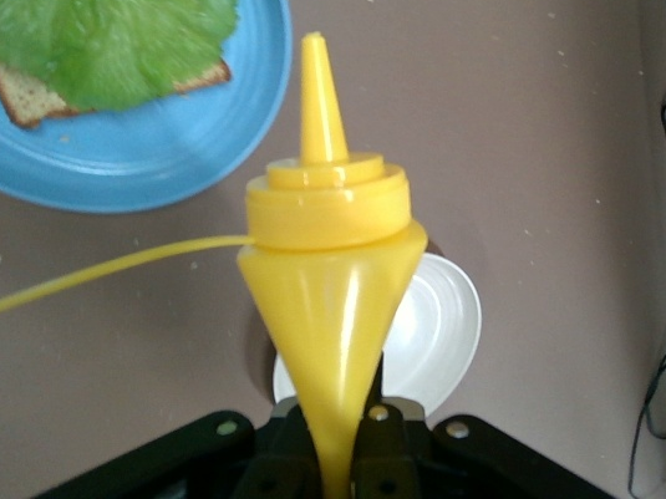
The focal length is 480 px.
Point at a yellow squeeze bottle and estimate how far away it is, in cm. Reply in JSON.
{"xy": [331, 259], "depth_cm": 10.3}
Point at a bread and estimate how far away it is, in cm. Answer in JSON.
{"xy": [28, 100], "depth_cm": 24.6}
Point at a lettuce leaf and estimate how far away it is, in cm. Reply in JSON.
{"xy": [112, 1], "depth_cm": 23.1}
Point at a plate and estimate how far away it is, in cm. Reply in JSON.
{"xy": [157, 153], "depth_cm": 29.6}
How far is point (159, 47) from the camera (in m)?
0.253
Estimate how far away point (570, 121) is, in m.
0.459
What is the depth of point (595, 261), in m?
0.553
